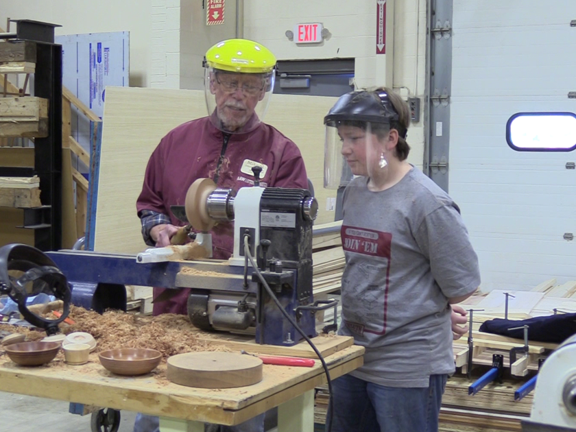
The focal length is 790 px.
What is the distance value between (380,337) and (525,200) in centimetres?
416

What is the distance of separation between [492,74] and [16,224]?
4.03m

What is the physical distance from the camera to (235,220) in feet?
6.80

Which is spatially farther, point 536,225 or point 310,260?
point 536,225

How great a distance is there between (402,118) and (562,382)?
1.14 m

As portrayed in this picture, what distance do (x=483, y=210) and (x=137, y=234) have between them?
292cm

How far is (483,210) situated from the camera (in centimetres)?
617

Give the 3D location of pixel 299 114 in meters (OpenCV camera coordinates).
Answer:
(0.07, -0.63, 4.95)

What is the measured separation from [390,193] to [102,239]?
241 centimetres

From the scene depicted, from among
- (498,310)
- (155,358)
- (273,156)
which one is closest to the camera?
(155,358)

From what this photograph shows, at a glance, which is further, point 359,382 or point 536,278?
point 536,278

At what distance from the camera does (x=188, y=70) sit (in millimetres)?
6902

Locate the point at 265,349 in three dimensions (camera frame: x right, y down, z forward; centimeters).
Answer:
(-6, 33, 195)

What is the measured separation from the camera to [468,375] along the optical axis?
3308 mm

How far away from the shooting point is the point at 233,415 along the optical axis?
1.54 m

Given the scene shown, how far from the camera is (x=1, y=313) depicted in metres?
2.27

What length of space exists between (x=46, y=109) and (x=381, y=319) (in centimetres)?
395

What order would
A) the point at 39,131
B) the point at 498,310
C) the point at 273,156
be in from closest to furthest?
the point at 273,156, the point at 498,310, the point at 39,131

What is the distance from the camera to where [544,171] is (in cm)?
596

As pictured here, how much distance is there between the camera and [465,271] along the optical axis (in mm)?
2119

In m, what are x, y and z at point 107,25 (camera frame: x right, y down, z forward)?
(-1.80, -1.90, 7.74)

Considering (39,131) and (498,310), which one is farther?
(39,131)

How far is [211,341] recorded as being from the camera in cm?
200
